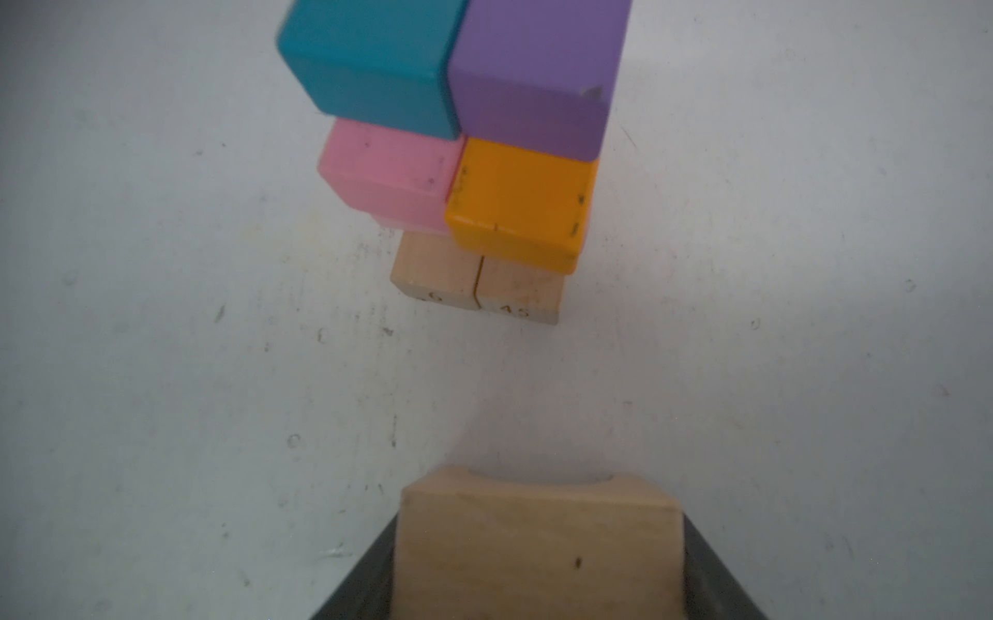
(1) Counting the overhanging teal cube @ column 367, row 52 and the yellow block @ column 518, row 201, how many lie further left in the image than the yellow block @ column 518, row 201: one or none?
Solution: one
(2) Which direction word would guide someone correctly about where the yellow block @ column 518, row 201 is relative to the overhanging teal cube @ column 367, row 52, right or left?
Solution: right
